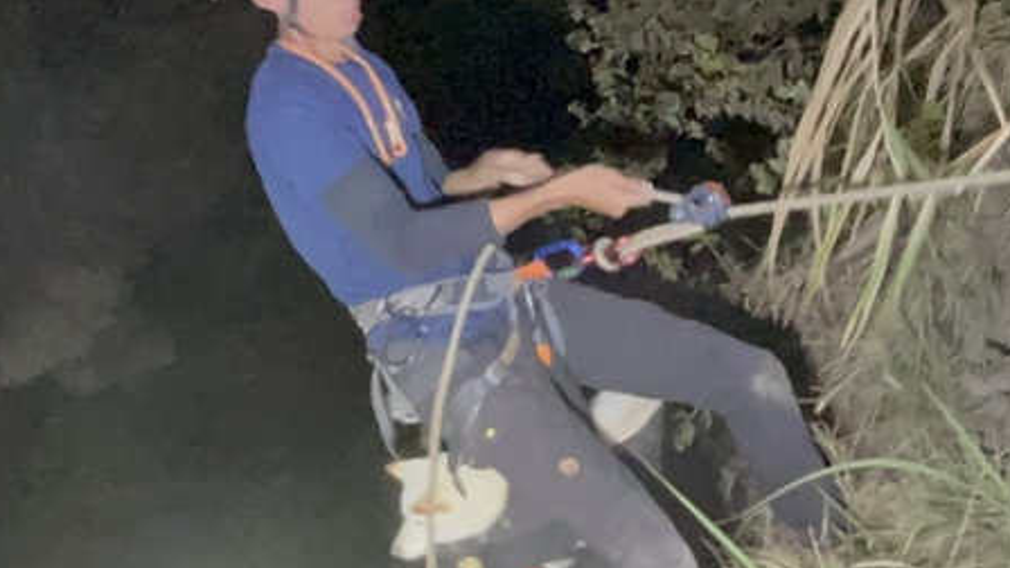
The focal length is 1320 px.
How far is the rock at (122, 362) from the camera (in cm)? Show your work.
Edges: (53, 377), (171, 333)
Physical size ≈ 36.0 cm
Apparent size = √((171 - 53)² + (377 - 333)²) = 126 px
Distance = focal length × physical size / apparent size = 1320 × 36.0 / 126 = 377.1 cm
